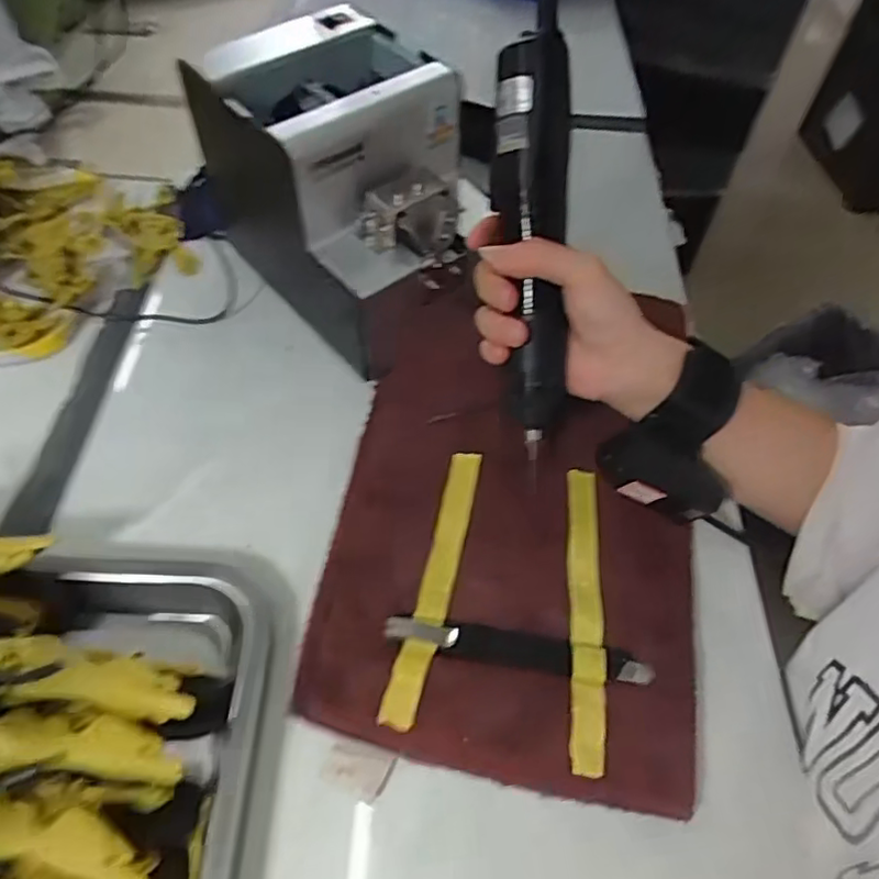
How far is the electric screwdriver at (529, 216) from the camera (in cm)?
36.9
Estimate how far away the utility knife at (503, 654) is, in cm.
34.7
